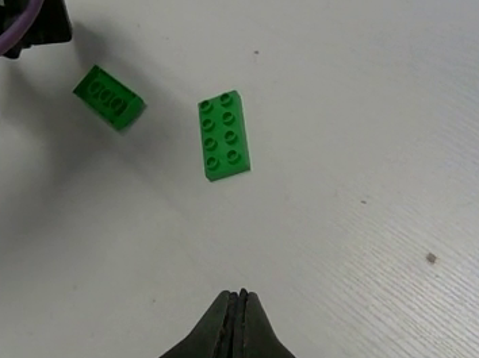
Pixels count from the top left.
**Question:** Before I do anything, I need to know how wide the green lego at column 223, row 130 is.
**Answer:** 3.1 cm

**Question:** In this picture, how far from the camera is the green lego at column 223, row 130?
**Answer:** 38.2 cm

